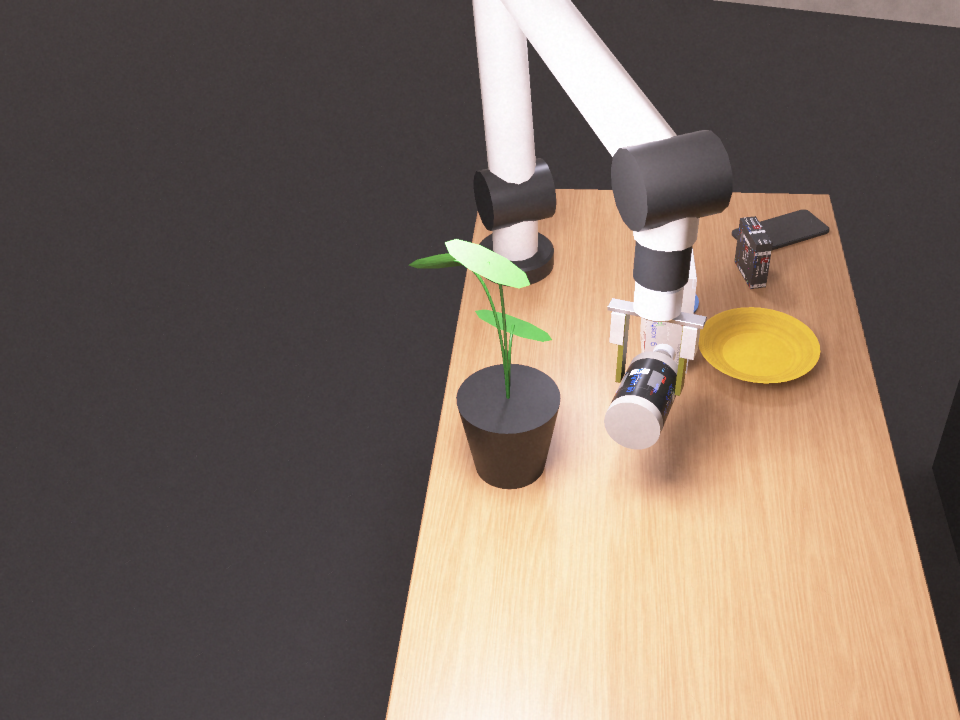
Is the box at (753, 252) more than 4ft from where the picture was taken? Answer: Yes
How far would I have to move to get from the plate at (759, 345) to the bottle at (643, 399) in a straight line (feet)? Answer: Somewhere around 1.3ft.
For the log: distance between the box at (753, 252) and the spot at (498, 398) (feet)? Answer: About 1.8ft apart.
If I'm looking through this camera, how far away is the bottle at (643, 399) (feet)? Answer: Roughly 4.5ft.
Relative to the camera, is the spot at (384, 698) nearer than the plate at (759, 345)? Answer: No
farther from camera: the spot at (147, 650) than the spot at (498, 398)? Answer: Yes
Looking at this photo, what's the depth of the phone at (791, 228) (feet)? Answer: The camera is 6.3ft from the phone at (791, 228).
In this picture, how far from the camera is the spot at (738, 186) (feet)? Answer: It's about 10.8ft away.
